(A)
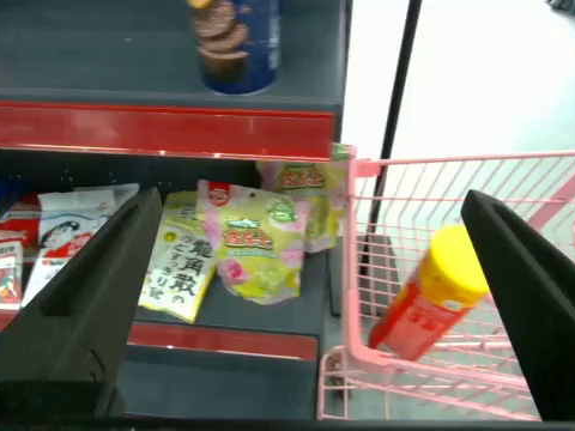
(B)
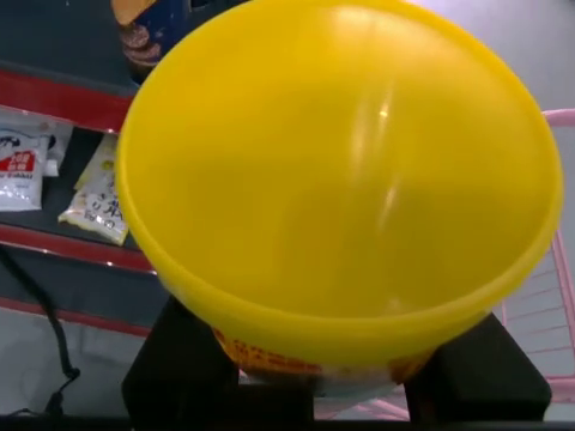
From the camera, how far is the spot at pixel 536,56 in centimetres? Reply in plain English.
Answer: 227cm, roughly.
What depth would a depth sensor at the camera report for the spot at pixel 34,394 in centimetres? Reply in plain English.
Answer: Depth: 104cm.
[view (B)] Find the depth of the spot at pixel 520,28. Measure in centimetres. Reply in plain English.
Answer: Roughly 239cm from the viewpoint.
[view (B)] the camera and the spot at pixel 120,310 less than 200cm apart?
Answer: Yep
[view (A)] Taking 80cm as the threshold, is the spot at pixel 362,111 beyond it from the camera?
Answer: Yep
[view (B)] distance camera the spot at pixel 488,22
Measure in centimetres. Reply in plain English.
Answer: It's 235cm away.
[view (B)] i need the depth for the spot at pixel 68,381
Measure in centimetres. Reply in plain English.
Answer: The depth is 105cm.
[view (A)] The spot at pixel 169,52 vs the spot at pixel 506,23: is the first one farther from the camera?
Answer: Nope
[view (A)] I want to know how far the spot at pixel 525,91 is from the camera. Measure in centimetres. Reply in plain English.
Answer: Its depth is about 213cm.
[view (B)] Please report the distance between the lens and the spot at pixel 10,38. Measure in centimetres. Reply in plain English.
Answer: It's about 39cm away.
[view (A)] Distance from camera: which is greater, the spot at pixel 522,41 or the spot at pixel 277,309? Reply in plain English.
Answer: The spot at pixel 522,41, by depth.
